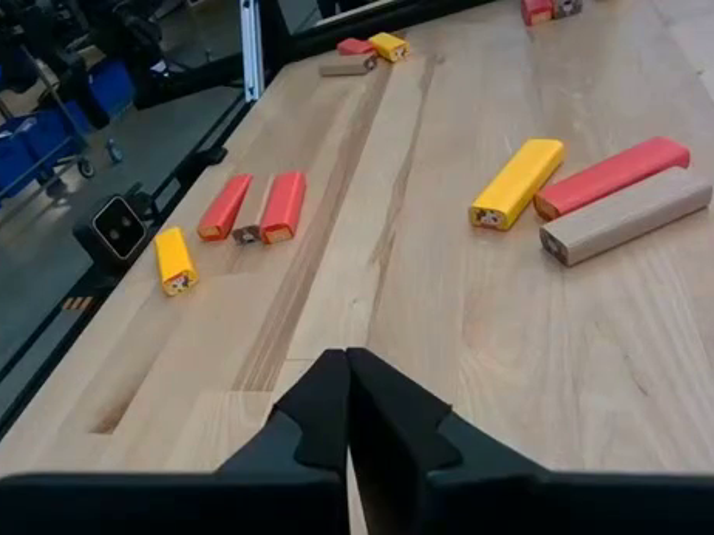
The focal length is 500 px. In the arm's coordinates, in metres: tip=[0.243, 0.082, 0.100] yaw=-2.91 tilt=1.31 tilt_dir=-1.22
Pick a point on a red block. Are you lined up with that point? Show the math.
Red block: pixel (660, 153)
Going straight down, the gripper lands: below the image
Error right in the image ≈ 0.158 m
Error up in the image ≈ 0.177 m
Image right, in the arm's axes = (cos(yaw), sin(yaw)) = (cos(-2.91), sin(-2.91)) = (-0.973, -0.230)
Image up, in the arm's axes = (-sin(yaw), cos(yaw)) = (0.230, -0.973)
Move = error right × image right + error up × image up = 0.158 × (-0.973, -0.230) + 0.177 × (0.230, -0.973) = (-0.113, -0.209) m
New position = tip + move = (0.243, 0.082) + (-0.113, -0.209) = (0.130, -0.127) m
Distance to move = √((-0.113)² + (-0.209)²) = 0.238 m
Lined up (within 0.02 m)? 0.238 ≥ 0.02, so no
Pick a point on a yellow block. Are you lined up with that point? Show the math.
Yellow block: pixel (495, 209)
Going straight down, the gripper lands: below the image
Error right in the image ≈ 0.069 m
Error up in the image ≈ 0.174 m
Image right, in the arm's axes = (cos(yaw), sin(yaw)) = (cos(-2.91), sin(-2.91)) = (-0.973, -0.230)
Image up, in the arm's axes = (-sin(yaw), cos(yaw)) = (0.230, -0.973)
Move = error right × image right + error up × image up = 0.069 × (-0.973, -0.230) + 0.174 × (0.230, -0.973) = (-0.027, -0.185) m
New position = tip + move = (0.243, 0.082) + (-0.027, -0.185) = (0.216, -0.103) m
Distance to move = √((-0.027)² + (-0.185)²) = 0.187 m
Lined up (within 0.02 m)? 0.187 ≥ 0.02, so no
